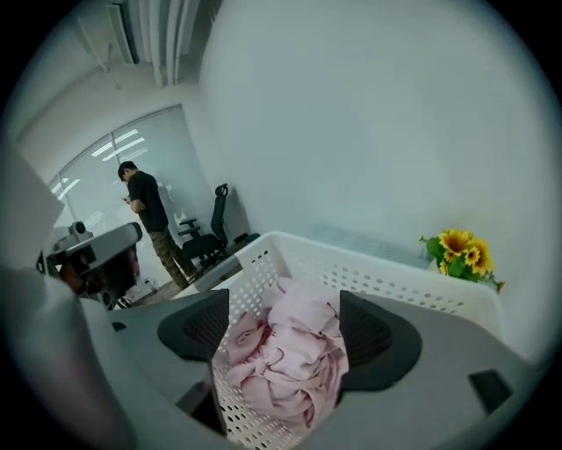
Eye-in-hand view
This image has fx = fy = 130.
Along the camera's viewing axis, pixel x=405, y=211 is 32.0cm out.
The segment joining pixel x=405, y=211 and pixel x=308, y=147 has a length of 43.0cm.
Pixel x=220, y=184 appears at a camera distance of 186.2cm.
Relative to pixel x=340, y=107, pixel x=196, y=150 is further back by 125.2cm.
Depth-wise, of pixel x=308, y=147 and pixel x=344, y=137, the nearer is pixel x=344, y=137.
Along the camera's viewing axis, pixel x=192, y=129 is 140.8cm out.
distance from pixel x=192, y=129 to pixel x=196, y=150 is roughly 30.7cm
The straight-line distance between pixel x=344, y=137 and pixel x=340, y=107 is 10.0cm.
